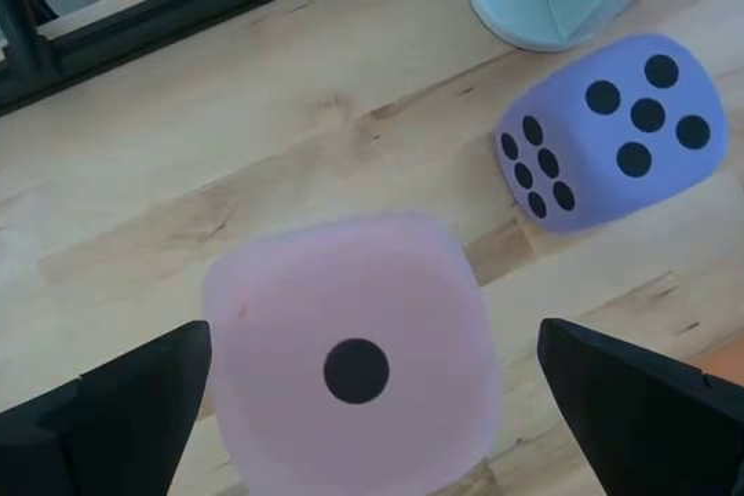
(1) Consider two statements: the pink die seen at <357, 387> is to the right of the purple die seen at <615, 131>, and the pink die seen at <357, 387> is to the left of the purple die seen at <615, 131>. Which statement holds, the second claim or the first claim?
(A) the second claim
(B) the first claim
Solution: (A)
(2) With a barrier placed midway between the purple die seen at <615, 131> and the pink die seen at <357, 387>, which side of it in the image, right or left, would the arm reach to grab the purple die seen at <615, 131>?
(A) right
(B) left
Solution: (A)
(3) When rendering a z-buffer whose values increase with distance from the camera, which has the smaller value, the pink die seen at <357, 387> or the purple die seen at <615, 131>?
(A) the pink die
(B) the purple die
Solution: (A)
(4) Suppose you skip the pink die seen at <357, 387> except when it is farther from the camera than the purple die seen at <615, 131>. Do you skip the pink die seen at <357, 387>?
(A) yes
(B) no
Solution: (A)
